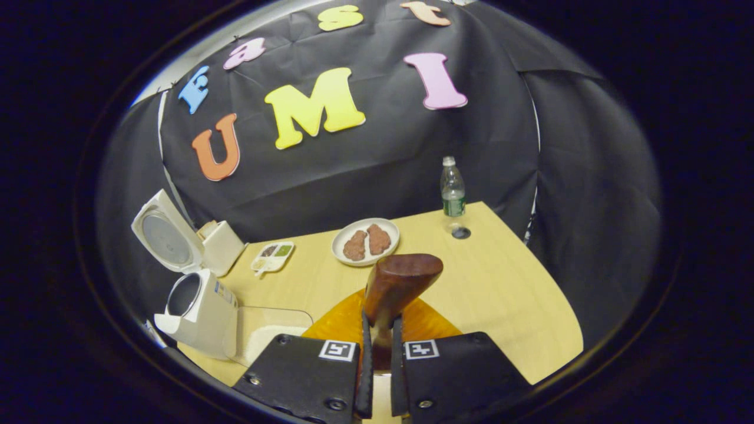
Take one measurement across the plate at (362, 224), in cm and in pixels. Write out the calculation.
Real size ≈ 20.2 cm
Edges: (336, 258), (395, 224)
Size in the image = sqrt((395 - 336)^2 + (258 - 224)^2) = 68 px
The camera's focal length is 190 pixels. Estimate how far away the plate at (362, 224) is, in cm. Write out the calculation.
Distance = focal length * real size / size in the image = 190 * 20.2 / 68 = 56.4 cm
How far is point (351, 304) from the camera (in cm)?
11.5
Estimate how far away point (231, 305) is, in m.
0.326
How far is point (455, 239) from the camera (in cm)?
46.2
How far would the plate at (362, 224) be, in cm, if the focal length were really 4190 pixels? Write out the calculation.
Distance = focal length * real size / size in the image = 4190 * 20.2 / 68 = 1244.7 cm
